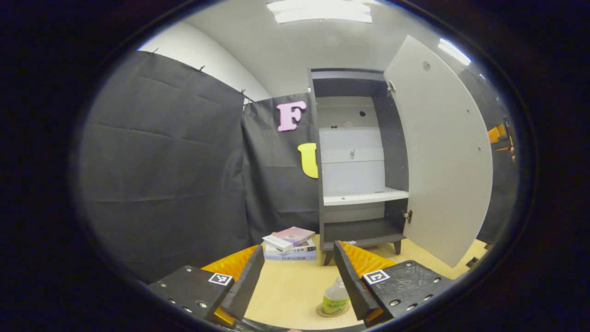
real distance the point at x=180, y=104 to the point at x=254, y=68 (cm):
235.2
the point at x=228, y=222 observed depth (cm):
96.8
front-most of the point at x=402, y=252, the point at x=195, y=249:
point at x=402, y=252
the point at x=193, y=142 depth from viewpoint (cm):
80.2
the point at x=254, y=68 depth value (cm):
223.3
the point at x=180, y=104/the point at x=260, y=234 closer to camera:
point at x=180, y=104
